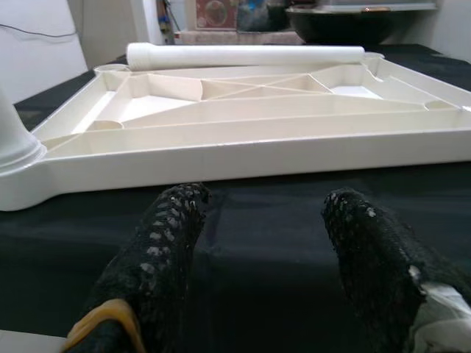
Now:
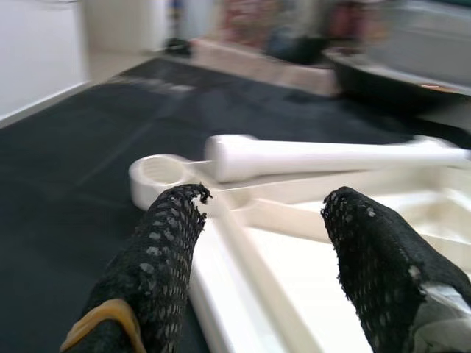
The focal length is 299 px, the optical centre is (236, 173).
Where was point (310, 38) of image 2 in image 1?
[272, 6]
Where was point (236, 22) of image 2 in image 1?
[210, 8]
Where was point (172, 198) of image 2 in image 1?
on the gripper
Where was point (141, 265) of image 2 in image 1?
on the gripper
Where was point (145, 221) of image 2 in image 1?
on the gripper
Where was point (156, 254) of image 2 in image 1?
on the gripper
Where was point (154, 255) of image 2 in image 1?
on the gripper
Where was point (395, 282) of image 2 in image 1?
on the gripper
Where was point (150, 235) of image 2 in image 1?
on the gripper
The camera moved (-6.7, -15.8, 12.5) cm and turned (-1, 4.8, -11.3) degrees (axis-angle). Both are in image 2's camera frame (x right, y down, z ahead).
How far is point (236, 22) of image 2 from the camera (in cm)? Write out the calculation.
Same point in image 1: (210, 8)
Lens distortion: small
Corrected for the turn = (210, 8) rotated by (1, -4.8, 11.3) degrees = (218, -4)
Parallax in y = -4 - 22 = -26 px
Pixels from centre = -4 - 173 = -177 px
Depth = (focal length * move down - pixels from centre * move ahead) / parallax = (299 * (-15.8) - (-177) * 12.5) / (-26) = (-4724.2 - (-2212.5)) / (-26) = -2511.7 / (-26) = 96.6 cm
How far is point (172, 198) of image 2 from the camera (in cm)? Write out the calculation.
Same point in image 1: it moves with the camera, so can't triangulate
Depth by eye ≈ 8.5 cm
